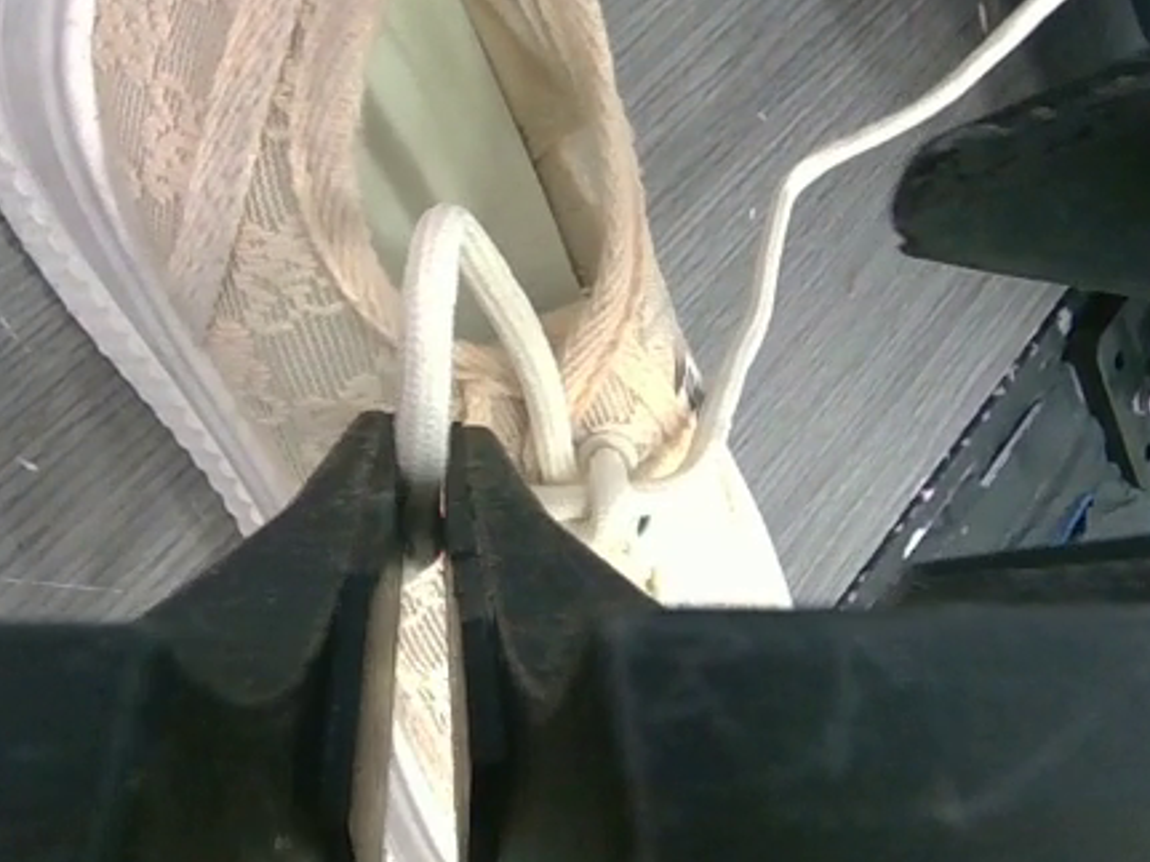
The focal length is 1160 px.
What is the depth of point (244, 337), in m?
0.146
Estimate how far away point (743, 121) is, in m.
0.277
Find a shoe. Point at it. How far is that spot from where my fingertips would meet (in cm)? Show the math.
Where the fingertips would meet: pixel (417, 439), depth ~ 14.9 cm
Shoe: pixel (284, 52), depth ~ 12.6 cm
Forward = object depth - fingertip depth = 12.6 - 14.9 = -2.3 cm
Right of the fingertips ~ -1.4 cm
Down from the fingertips ~ -4.5 cm
Total distance = sqrt(forward**2 + right**2 + down**2) = sqrt((-2.3)**2 + (-1.4)**2 + (-4.5)**2) = 5.2 cm
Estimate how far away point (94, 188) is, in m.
0.148
